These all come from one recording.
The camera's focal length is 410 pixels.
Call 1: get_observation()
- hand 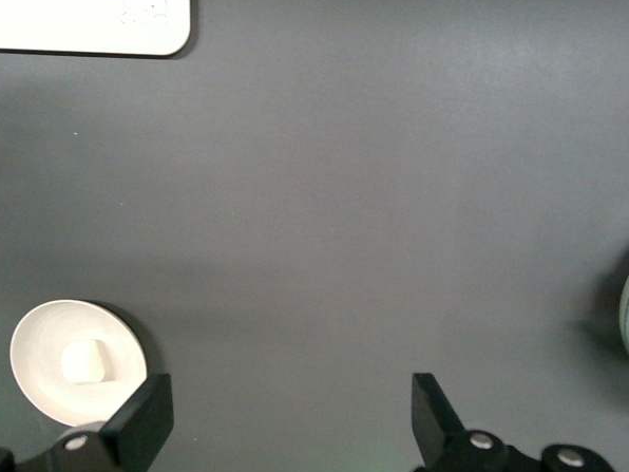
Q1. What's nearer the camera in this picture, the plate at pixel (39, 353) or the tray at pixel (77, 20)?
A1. The tray

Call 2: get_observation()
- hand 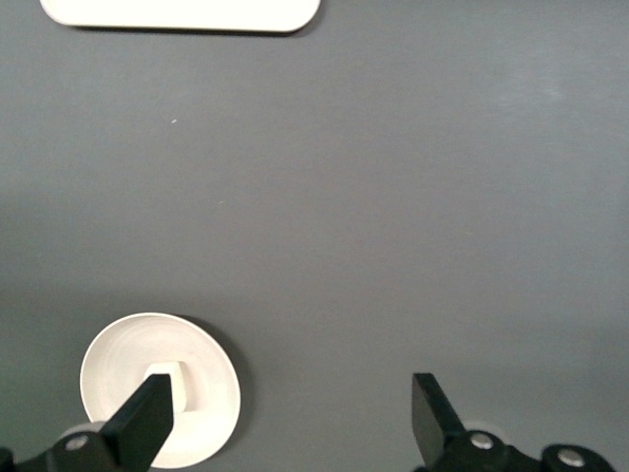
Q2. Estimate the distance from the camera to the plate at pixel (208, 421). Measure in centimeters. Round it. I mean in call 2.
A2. 50 cm

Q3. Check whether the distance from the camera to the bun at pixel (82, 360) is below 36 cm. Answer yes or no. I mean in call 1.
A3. No

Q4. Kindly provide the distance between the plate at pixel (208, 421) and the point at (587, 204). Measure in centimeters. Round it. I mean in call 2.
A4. 50 cm

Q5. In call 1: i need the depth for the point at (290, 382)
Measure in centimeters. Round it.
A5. 58 cm

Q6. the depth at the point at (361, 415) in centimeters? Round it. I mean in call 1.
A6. 58 cm

